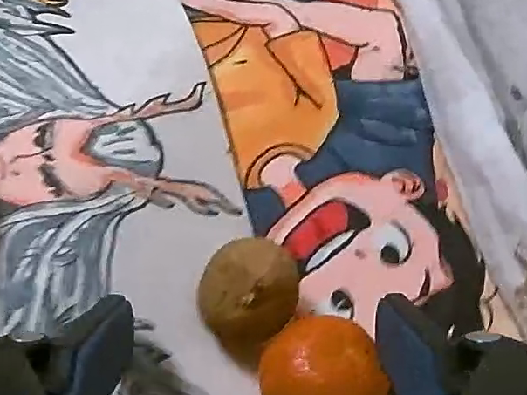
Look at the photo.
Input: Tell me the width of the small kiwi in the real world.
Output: Roughly 2.7 centimetres
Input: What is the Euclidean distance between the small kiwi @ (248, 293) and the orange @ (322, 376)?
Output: Roughly 2.9 centimetres
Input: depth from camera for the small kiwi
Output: Roughly 16.7 centimetres
